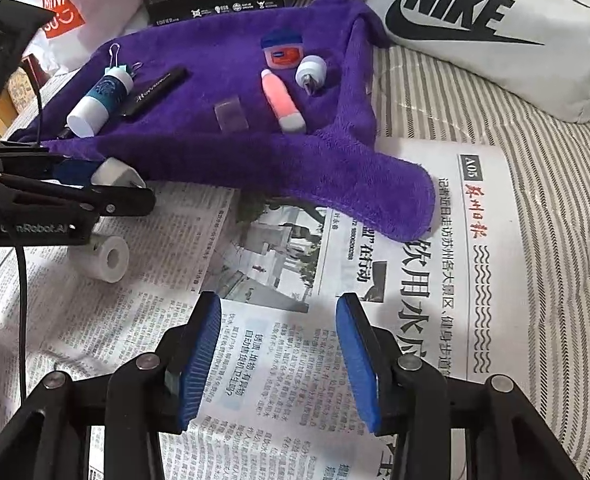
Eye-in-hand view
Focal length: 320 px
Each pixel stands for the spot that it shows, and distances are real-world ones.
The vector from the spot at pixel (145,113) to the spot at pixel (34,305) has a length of 19.4 centimeters.
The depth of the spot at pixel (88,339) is 15.8 centimeters.
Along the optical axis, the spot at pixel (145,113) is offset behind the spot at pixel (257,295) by 9.3 centimeters.
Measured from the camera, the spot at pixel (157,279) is 17.6 centimeters away.
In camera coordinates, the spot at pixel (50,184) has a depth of 12.5 centimeters.
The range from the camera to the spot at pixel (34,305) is 17.4 centimeters.
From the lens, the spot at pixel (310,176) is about 17.2 centimeters away.
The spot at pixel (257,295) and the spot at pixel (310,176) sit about 6.9 centimeters from each other.
